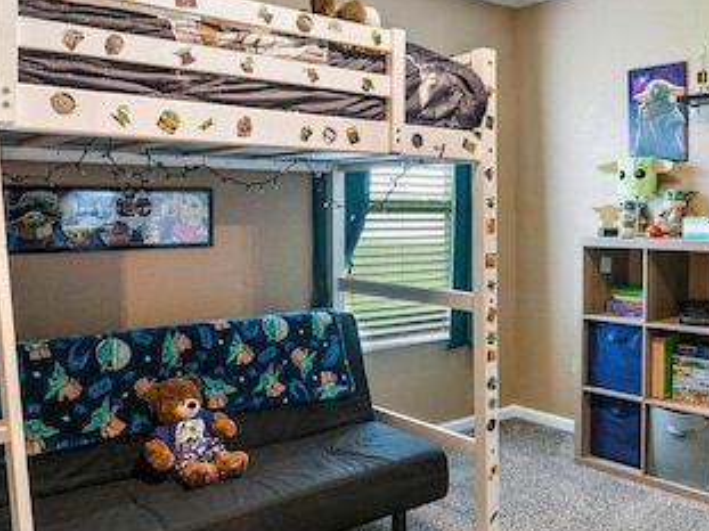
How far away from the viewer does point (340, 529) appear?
2.52 m

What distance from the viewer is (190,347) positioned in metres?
2.95

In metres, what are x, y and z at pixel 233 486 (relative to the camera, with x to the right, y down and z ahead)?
(-0.38, 0.74, 2.48)

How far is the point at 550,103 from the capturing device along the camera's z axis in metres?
4.09

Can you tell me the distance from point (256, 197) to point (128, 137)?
4.66 feet

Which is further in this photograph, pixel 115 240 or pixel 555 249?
pixel 555 249

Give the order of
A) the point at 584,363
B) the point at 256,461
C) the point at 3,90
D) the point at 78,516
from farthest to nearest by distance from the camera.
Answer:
1. the point at 584,363
2. the point at 256,461
3. the point at 78,516
4. the point at 3,90

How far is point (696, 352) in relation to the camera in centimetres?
314

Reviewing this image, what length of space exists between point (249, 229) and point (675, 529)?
2.27 metres

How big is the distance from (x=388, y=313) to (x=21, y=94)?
241cm

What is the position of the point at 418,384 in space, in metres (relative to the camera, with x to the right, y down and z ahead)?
(0.37, 0.66, 4.00)

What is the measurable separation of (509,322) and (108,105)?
2986 millimetres

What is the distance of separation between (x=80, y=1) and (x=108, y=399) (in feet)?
4.51

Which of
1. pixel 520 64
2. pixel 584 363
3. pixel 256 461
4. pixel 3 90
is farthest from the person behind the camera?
pixel 520 64

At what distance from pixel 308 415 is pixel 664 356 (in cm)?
166

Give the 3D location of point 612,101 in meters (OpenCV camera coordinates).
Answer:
(1.41, -0.90, 3.74)

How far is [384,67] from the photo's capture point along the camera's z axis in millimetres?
2399

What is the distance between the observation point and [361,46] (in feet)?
7.64

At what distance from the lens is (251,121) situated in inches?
85.0

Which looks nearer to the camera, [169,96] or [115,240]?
[169,96]

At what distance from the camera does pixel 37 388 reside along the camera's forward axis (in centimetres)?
267

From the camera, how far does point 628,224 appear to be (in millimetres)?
3464
